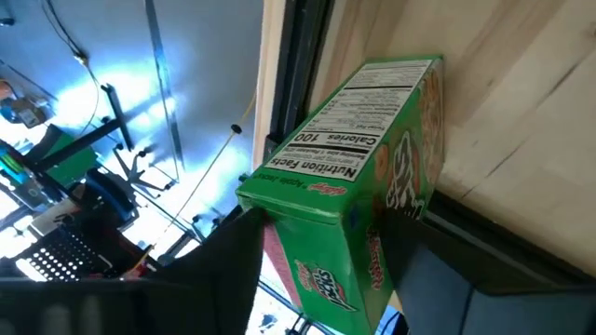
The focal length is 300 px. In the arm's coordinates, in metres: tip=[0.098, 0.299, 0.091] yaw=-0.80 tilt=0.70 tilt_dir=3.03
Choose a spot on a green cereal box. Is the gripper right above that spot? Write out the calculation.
Green cereal box: at (372, 167)
Going straight down, the gripper lands at: (328, 222)
Gap right in the image: about 0.009 m
Gap up in the image: about 0.025 m
Image right, in the arm's axes = (cos(yaw), sin(yaw)) = (cos(-0.80), sin(-0.80)) = (0.697, -0.717)
Image up, in the arm's axes = (-sin(yaw), cos(yaw)) = (0.717, 0.697)
Move = gap right * image right + gap up * image up = 0.009 * (0.697, -0.717) + 0.025 * (0.717, 0.697) = (0.024, 0.011) m
Target = tip + move = (0.098, 0.299) + (0.024, 0.011) = (0.122, 0.310) m
Distance to move = sqrt(0.024^2 + 0.011^2) = 0.026 m
Lined up (within 0.02 m)? 0.026 >= 0.02, so no
